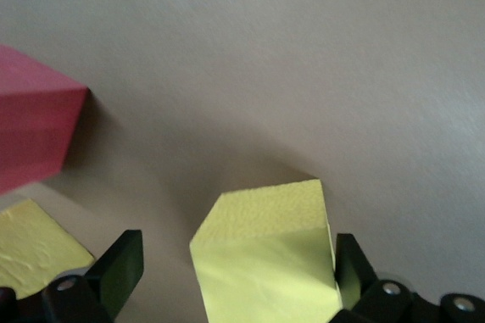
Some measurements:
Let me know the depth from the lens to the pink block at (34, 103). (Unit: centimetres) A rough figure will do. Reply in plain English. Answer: Along the camera's viewing axis, the pink block at (34, 103) is 16 cm out.
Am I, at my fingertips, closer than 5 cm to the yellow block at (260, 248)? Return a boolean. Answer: true
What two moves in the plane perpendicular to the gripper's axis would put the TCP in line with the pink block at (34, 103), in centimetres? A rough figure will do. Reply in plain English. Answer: Getting the TCP in line with the pink block at (34, 103) takes 10 cm to the left and 7 cm up.
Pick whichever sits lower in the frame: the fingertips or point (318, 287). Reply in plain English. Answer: In the frame, point (318, 287) appears lower than the fingertips.
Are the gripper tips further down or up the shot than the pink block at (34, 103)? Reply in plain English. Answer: In the shot, the gripper tips appear further down.
